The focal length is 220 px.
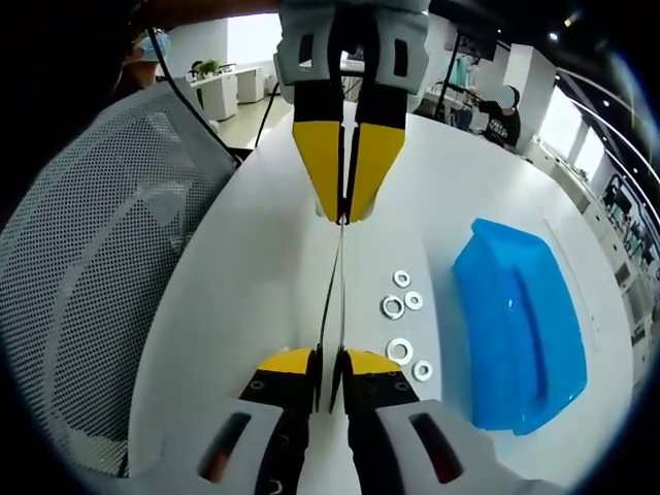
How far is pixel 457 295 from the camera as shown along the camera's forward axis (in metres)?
0.165

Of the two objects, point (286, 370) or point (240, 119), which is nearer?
point (286, 370)

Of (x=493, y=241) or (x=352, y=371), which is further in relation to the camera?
(x=493, y=241)

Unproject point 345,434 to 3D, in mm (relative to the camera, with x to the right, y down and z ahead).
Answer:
(8, 108, 96)

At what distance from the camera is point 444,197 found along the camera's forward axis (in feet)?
0.851

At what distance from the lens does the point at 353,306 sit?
153mm

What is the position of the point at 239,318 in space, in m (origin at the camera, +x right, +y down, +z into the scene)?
(-0.064, 0.045, 0.138)

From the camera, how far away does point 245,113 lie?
8.541ft

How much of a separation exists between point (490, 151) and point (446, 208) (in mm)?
482

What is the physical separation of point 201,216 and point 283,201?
0.098 metres

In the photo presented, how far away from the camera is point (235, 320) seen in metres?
0.136

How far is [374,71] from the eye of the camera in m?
0.073

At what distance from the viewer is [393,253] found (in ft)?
0.618

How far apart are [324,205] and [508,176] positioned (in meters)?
0.539

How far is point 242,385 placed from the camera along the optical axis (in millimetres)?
109

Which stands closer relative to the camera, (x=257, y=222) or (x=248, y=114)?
(x=257, y=222)

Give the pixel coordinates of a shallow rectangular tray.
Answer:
(516,321)

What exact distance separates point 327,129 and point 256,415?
109 mm
